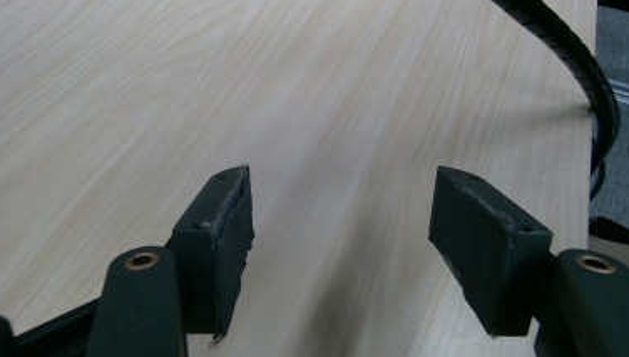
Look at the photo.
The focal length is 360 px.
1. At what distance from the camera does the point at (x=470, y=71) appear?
Approximately 22.5 cm.
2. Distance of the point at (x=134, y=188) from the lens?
Approximately 17.8 cm.
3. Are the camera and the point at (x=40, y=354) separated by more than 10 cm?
No.
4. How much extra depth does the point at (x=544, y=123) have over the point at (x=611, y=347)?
Approximately 15.2 cm.
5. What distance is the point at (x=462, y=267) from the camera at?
Approximately 8.9 cm.
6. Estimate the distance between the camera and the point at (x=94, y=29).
Approximately 24.7 cm.
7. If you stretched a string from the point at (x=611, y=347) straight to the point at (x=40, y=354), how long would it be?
Approximately 8.8 cm.
